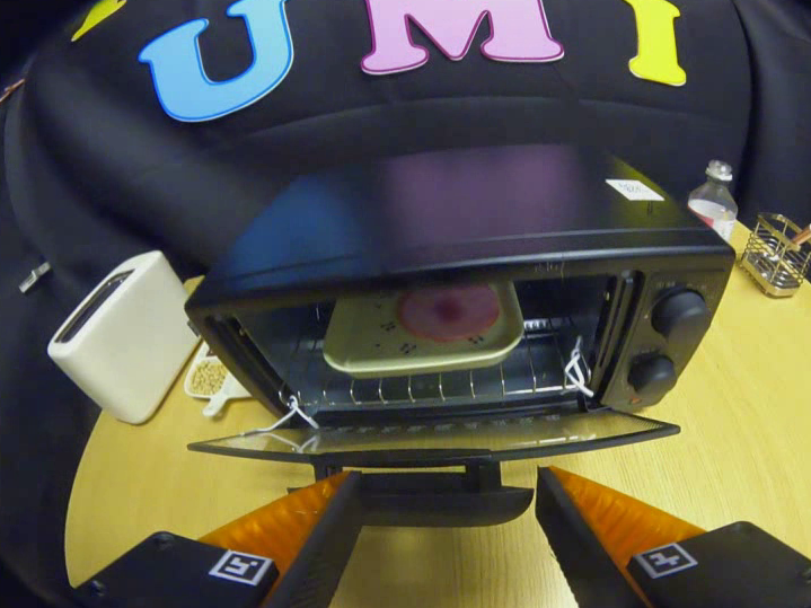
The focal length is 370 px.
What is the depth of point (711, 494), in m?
0.222
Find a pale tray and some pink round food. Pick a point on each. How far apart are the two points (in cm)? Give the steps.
Pale tray: at (372, 345), depth: about 31.0 cm
Pink round food: at (451, 308), depth: about 33.0 cm
Offset across the image: about 7.7 cm
Depth offset = 33.0 - 31.0 = 2.0 cm
Distance = sqrt(offset across the image^2 + depth offset^2) = sqrt(7.7^2 + 2.0^2) = 8.0 cm
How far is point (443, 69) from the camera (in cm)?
48.8
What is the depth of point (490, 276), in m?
0.176
